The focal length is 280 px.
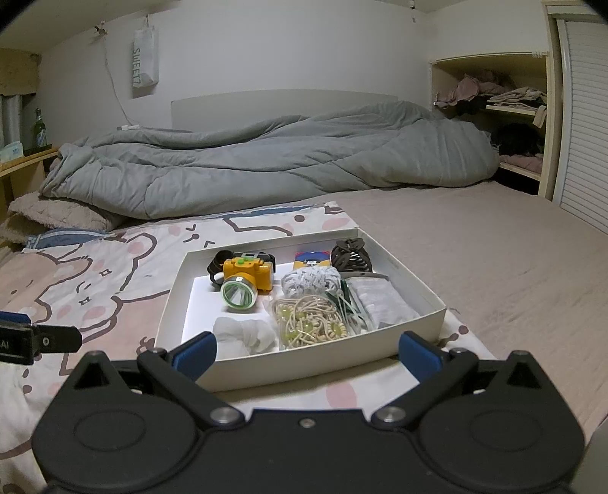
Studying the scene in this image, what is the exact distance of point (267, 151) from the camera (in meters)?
0.865

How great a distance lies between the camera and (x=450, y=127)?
1004mm

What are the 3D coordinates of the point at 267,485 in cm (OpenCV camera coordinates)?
(-0.7, 3.8, 3.7)

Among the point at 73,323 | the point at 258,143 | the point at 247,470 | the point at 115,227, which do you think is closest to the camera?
the point at 247,470

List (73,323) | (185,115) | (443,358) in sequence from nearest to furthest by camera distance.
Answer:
(443,358)
(73,323)
(185,115)

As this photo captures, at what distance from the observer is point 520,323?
32.1cm

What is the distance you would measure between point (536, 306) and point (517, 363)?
40.7 cm

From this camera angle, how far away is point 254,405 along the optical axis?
242 millimetres

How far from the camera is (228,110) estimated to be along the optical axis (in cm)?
113.9

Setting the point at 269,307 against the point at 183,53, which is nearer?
the point at 269,307

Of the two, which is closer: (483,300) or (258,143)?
(483,300)

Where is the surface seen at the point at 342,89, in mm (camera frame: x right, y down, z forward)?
(163, -873, 1218)

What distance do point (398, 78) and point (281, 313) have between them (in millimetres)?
1486

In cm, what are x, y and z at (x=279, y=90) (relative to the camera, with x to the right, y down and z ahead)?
(-14.3, -81.8, 115.2)

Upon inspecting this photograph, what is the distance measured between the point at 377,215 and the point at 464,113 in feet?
3.078

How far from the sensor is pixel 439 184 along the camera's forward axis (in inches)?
36.89

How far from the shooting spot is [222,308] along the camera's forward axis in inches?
15.11

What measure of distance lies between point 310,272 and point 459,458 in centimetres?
34.0

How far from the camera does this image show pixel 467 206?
755mm

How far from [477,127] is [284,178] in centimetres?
100.5

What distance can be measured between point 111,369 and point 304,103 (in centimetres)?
139.4

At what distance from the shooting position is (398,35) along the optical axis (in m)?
1.102

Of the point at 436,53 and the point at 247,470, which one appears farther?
the point at 436,53
